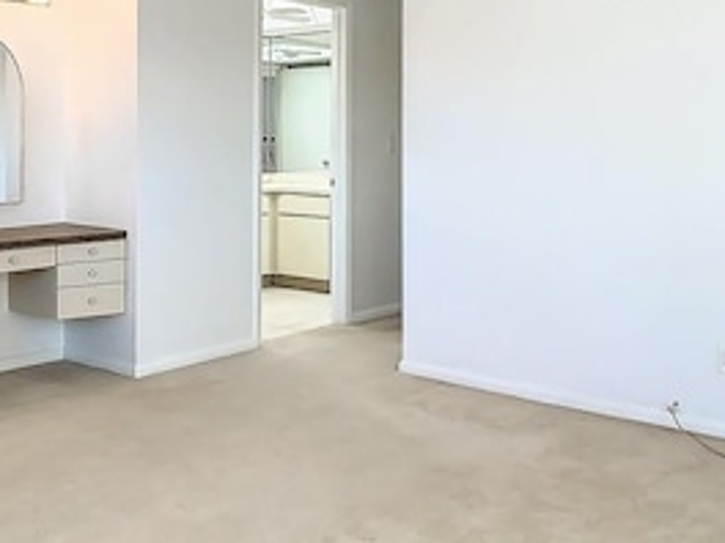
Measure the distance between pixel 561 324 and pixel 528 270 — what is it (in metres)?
0.29

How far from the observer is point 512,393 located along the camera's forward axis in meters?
4.60

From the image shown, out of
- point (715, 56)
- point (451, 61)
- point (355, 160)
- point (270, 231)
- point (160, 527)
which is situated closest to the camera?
point (160, 527)

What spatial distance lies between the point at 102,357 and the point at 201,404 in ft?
2.94

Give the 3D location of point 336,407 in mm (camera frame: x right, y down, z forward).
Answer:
(-126, 589, 4346)

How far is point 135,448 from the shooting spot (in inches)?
146

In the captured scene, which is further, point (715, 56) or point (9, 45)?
point (9, 45)

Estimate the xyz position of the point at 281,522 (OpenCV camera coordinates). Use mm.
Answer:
(-258, 763, 3050)

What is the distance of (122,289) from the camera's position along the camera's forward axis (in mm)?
4758

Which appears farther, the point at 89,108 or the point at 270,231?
the point at 270,231

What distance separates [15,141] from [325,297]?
10.0 feet

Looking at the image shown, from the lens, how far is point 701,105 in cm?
396

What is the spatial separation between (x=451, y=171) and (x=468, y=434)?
134 centimetres

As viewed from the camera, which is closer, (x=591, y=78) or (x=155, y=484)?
(x=155, y=484)

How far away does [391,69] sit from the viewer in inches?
250

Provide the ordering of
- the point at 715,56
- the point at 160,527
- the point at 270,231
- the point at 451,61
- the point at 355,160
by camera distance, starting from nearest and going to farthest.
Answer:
the point at 160,527 < the point at 715,56 < the point at 451,61 < the point at 355,160 < the point at 270,231

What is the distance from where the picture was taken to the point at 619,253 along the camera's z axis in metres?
4.24

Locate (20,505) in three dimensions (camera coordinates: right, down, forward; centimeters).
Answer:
(-111, 75, 312)

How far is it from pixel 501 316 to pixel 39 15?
2.84 meters

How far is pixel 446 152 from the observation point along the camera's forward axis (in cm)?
469

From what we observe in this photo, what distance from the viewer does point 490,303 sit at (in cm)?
465

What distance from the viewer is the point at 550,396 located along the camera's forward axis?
4.49m

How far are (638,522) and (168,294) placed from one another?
265 centimetres
